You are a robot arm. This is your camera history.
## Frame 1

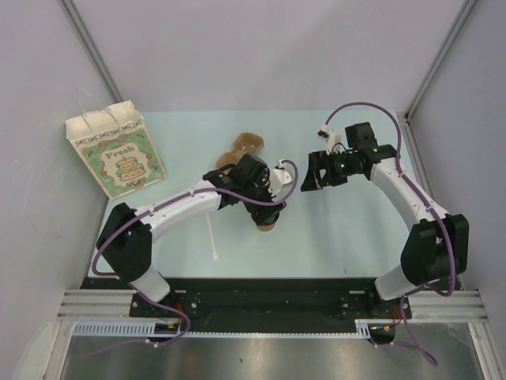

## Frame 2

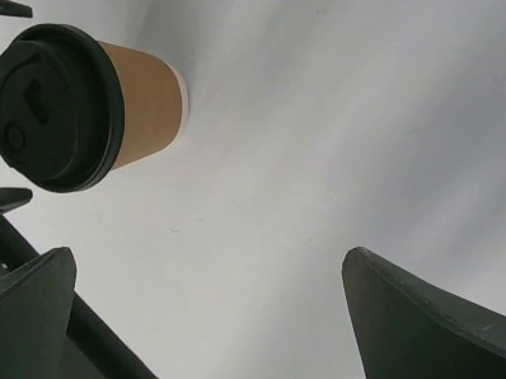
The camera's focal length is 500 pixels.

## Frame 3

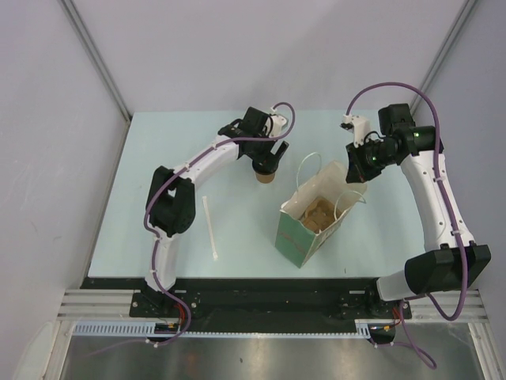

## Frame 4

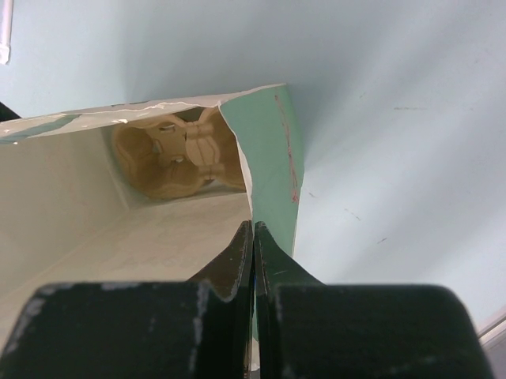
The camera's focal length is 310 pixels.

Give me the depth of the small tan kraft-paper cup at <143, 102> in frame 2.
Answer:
It's 27.2 cm away.
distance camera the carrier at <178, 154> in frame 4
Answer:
I'd say 37.1 cm.
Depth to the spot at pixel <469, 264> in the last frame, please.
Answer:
It's about 36.7 cm away.
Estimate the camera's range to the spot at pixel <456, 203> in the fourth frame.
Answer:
Looks like 35.0 cm.
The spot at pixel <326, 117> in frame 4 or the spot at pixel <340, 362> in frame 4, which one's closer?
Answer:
That would be the spot at pixel <340, 362> in frame 4.
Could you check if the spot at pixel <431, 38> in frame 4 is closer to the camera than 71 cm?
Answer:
Yes.
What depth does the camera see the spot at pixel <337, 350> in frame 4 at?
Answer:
Roughly 3.0 cm.
